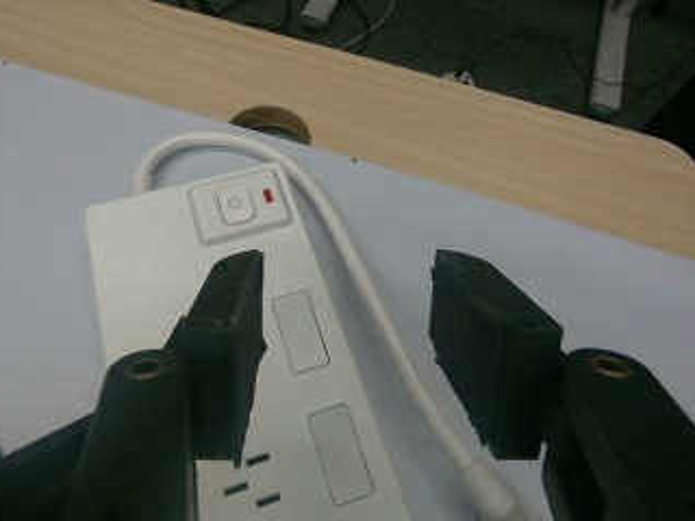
Query: is pixel 572,31 more distant from the lens than pixel 44,129
Return a boolean.
Result: true
Query: How far from the camera would you say pixel 507,172 is, in centimetres? Roughly is fine. Reply in plain English.
Result: Along the camera's viewing axis, pixel 507,172 is 28 cm out.
Query: Work out how far pixel 350,181 is from the camera's viewpoint. (in centimetres) Roughly is fine. Reply in plain English.
Result: From where the picture was taken, pixel 350,181 is about 23 cm away.
Query: How far back from the lens is pixel 567,498, in centimetres? Roughly is fine. Reply in plain English.
Result: The camera sees pixel 567,498 at a depth of 7 cm.
Query: If you measured straight from pixel 174,291 to pixel 350,181 with a ruler, what would you get, in centimetres? Roughly is fine. Reply in plain English.
Result: The real-world distance between pixel 174,291 and pixel 350,181 is approximately 10 cm.
Query: Pixel 174,291 is how far from the camera, in centimetres? Roughly is fine. Reply in plain English.
Result: The camera depth at pixel 174,291 is 17 cm.
Query: Pixel 159,285 is how far from the camera, in centimetres? Roughly is fine. Reply in plain English.
Result: The distance from the camera to pixel 159,285 comes out to 17 cm.
Query: From pixel 44,129, how far is pixel 159,285, in centimetres? Roughly is fine. Reply in plain English.
Result: From pixel 44,129 to pixel 159,285 it is 13 cm.
